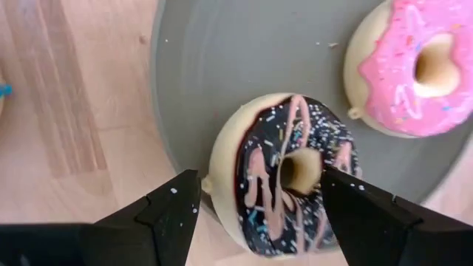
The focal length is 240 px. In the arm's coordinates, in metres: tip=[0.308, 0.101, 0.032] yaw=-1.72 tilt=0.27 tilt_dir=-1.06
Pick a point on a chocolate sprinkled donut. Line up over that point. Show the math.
Chocolate sprinkled donut: pixel (287, 174)
Going straight down, the gripper lands at: (260, 174)
Error right in the picture: about 0.020 m
Error up in the picture: about -0.006 m
Picture right, in the arm's axes = (cos(yaw), sin(yaw)) = (cos(-1.72), sin(-1.72)) = (-0.149, -0.989)
Picture up, in the arm's axes = (-sin(yaw), cos(yaw)) = (0.989, -0.149)
Move = error right * picture right + error up * picture up = 0.020 * (-0.149, -0.989) + (-0.006) * (0.989, -0.149) = (-0.009, -0.019) m
Target = tip + move = (0.308, 0.101) + (-0.009, -0.019) = (0.299, 0.082) m
Distance to move = sqrt((-0.009)^2 + (-0.019)^2) = 0.021 m
Lined up before moving (within 0.02 m)? 0.021 >= 0.02, so no
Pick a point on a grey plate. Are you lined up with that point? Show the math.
Grey plate: pixel (244, 51)
Going straight down, the gripper lands at: (260, 174)
Error right in the picture: about -0.001 m
Error up in the picture: about 0.058 m
Picture right, in the arm's axes = (cos(yaw), sin(yaw)) = (cos(-1.72), sin(-1.72)) = (-0.149, -0.989)
Picture up, in the arm's axes = (-sin(yaw), cos(yaw)) = (0.989, -0.149)
Move = error right * picture right + error up * picture up = -0.001 * (-0.149, -0.989) + 0.058 * (0.989, -0.149) = (0.058, -0.008) m
Target = tip + move = (0.308, 0.101) + (0.058, -0.008) = (0.366, 0.093) m
Distance to move = sqrt(0.058^2 + (-0.008)^2) = 0.059 m
Lined up (within 0.02 m)? 0.059 >= 0.02, so no
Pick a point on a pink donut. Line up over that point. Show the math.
Pink donut: pixel (414, 66)
Going straight down, the gripper lands at: (260, 174)
Error right in the picture: about 0.085 m
Error up in the picture: about 0.050 m
Picture right, in the arm's axes = (cos(yaw), sin(yaw)) = (cos(-1.72), sin(-1.72)) = (-0.149, -0.989)
Picture up, in the arm's axes = (-sin(yaw), cos(yaw)) = (0.989, -0.149)
Move = error right * picture right + error up * picture up = 0.085 * (-0.149, -0.989) + 0.050 * (0.989, -0.149) = (0.037, -0.092) m
Target = tip + move = (0.308, 0.101) + (0.037, -0.092) = (0.345, 0.009) m
Distance to move = sqrt(0.037^2 + (-0.092)^2) = 0.099 m
Lined up before moving (within 0.02 m)? 0.099 >= 0.02, so no
